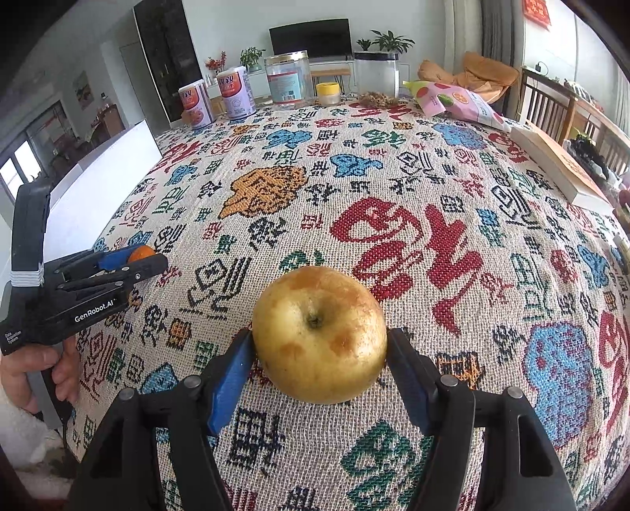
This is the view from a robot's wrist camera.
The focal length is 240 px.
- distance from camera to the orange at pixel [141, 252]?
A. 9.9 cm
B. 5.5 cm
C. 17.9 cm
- C
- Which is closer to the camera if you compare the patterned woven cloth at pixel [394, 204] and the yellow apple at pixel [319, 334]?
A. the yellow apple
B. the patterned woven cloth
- A
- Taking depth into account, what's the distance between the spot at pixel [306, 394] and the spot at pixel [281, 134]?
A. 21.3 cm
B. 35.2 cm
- B
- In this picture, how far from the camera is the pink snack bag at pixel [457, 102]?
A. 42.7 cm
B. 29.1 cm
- B
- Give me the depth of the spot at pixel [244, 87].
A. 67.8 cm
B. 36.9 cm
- B
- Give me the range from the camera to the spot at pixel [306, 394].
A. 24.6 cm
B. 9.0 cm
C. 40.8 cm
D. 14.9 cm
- B
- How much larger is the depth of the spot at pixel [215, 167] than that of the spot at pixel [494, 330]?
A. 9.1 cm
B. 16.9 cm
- B
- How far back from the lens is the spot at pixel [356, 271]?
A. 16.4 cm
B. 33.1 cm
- A
